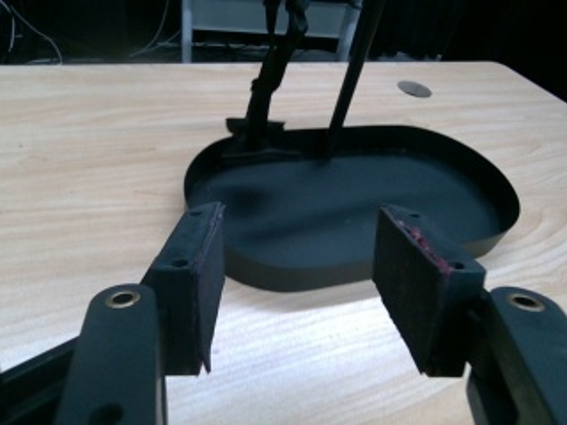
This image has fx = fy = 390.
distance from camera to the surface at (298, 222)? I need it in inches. 12.6in
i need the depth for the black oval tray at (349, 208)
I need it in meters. 0.343m
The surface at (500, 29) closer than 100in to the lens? Yes
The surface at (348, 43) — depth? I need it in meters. 1.742m
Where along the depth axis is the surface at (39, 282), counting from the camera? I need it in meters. 0.239m
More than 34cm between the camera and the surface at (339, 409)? No
